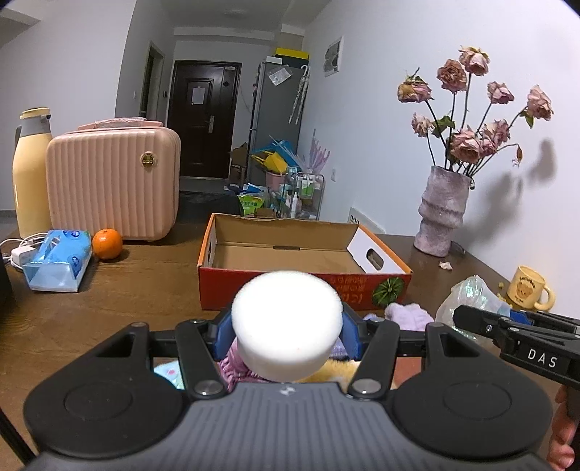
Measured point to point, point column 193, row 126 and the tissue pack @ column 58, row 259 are one hundred eighty-three inches apart.
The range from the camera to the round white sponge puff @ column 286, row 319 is five inches.
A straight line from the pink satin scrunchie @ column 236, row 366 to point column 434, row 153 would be forty-three inches long.
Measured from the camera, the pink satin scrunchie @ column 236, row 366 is nine inches away.
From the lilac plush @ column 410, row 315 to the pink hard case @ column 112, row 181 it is twenty-two inches.
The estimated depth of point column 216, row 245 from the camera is twenty-two inches.
